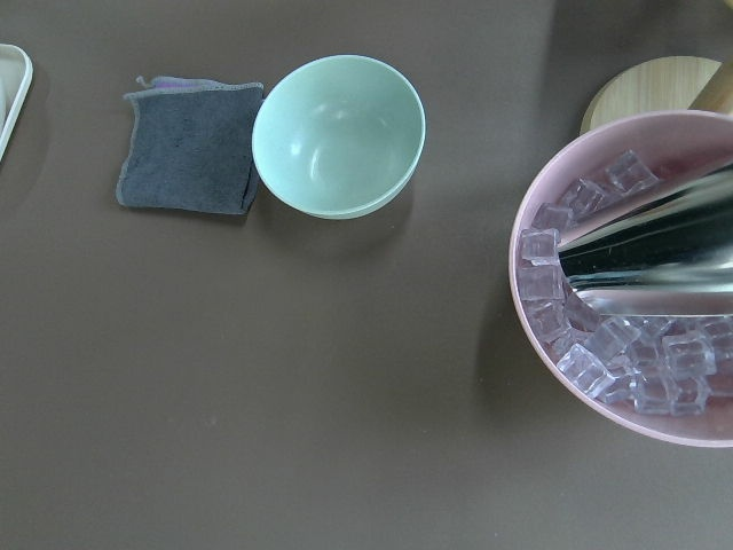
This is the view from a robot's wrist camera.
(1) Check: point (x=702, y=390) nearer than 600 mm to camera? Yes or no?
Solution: Yes.
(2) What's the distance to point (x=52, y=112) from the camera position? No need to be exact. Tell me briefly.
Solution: 517 mm from the camera.
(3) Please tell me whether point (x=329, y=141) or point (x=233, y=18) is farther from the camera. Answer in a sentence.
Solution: Point (x=233, y=18), it's more distant.
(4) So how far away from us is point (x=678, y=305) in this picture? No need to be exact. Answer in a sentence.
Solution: The depth is 313 mm.
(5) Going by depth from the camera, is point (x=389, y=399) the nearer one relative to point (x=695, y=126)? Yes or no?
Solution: No.
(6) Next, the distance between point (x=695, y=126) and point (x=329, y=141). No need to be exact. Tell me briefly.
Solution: approx 264 mm
